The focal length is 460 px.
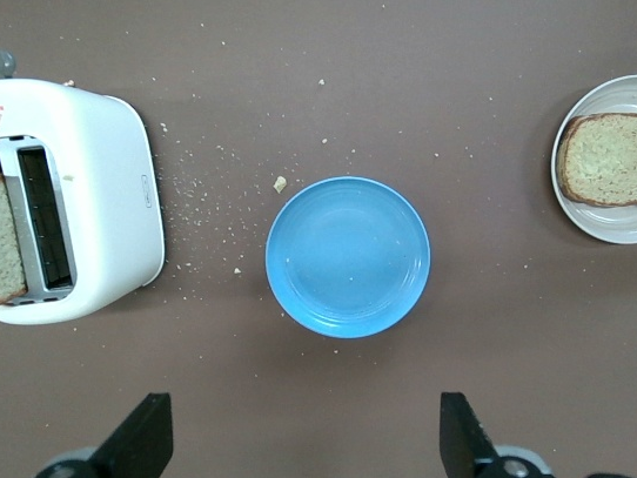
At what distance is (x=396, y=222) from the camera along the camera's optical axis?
54.9cm

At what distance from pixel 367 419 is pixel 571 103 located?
47.4cm

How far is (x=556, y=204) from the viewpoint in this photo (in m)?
0.550

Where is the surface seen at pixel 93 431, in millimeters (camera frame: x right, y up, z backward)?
(-300, -257, -620)

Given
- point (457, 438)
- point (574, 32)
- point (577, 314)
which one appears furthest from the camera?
point (577, 314)

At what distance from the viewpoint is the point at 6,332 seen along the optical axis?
0.601 m

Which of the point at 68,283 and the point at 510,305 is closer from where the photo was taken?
the point at 68,283

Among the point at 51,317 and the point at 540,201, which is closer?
the point at 51,317

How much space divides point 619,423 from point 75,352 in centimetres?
72.4

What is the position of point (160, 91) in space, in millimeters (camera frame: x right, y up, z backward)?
(-189, 177, -546)

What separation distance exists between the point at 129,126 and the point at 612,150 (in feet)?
1.815

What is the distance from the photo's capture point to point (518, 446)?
602 mm

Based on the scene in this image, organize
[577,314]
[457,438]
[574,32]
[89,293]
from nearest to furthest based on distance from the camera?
[457,438]
[89,293]
[574,32]
[577,314]

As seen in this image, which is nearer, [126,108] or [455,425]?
[455,425]

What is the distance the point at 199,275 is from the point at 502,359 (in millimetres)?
405

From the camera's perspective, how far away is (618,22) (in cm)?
51.4

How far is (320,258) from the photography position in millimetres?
565

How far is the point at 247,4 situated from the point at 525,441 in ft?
2.160

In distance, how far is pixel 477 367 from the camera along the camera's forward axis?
1.925 feet

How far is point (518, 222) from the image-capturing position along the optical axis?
0.555m

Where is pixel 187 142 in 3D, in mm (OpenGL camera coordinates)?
(-158, 117, -555)

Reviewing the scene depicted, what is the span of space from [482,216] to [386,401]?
270 millimetres

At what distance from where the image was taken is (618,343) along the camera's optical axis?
0.574 m
